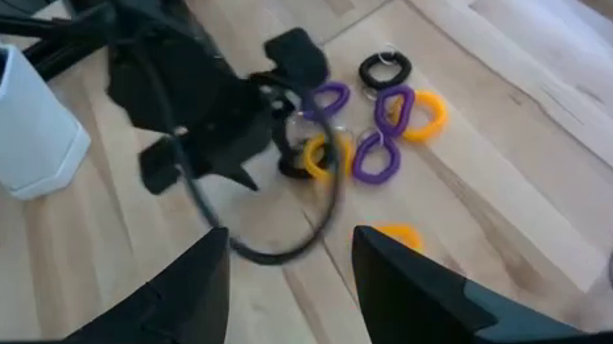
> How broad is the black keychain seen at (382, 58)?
About 52 mm
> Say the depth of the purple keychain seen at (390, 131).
About 408 mm
